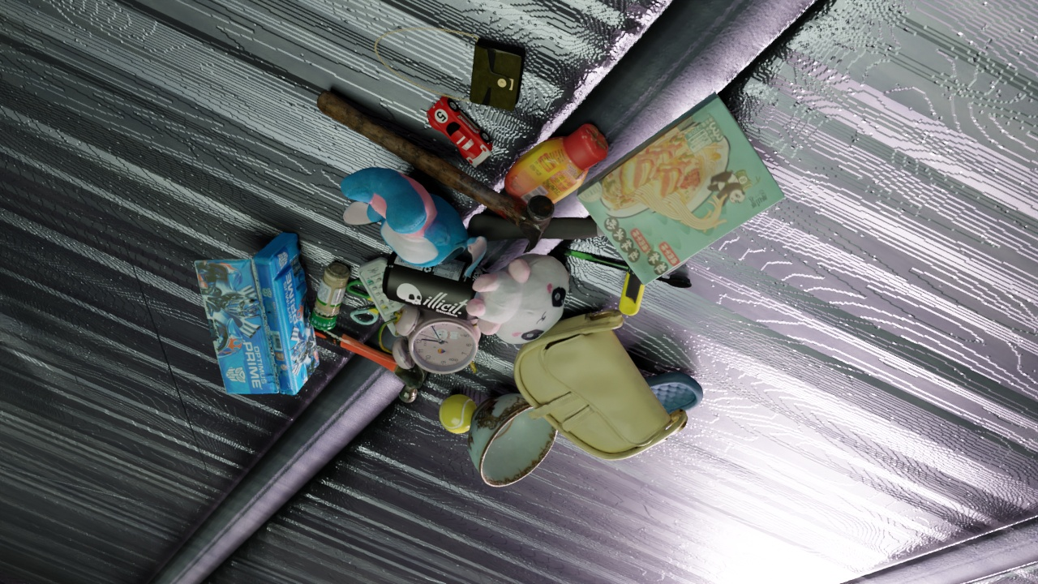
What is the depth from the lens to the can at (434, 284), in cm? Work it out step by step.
Edge pixels: (383, 273), (472, 298)
Physical size parallel to the image plane: about 13.2 cm
Apparent size = sqrt((472 - 383)^2 + (298 - 273)^2) = 92 px
Focal length: about 740 px
Depth = focal length * physical size / apparent size = 740 * 13.2 / 92 = 106.2 cm
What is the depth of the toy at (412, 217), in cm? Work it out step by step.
Edge pixels: (345, 177), (477, 264)
Physical size parallel to the image plane: about 20.6 cm
Apparent size = sqrt((477 - 345)^2 + (264 - 177)^2) = 158 px
Depth = focal length * physical size / apparent size = 740 * 20.6 / 158 = 96.5 cm
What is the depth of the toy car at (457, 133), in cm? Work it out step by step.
Edge pixels: (433, 104), (487, 158)
Physical size parallel to the image plane: about 9.5 cm
Apparent size = sqrt((487 - 433)^2 + (158 - 104)^2) = 76 px
Depth = focal length * physical size / apparent size = 740 * 9.5 / 76 = 92.5 cm
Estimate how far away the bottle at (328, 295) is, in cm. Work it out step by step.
Edge pixels: (340, 261), (319, 330)
Physical size parallel to the image plane: about 11.1 cm
Apparent size = sqrt((340 - 319)^2 + (330 - 261)^2) = 72 px
Depth = focal length * physical size / apparent size = 740 * 11.1 / 72 = 114.1 cm
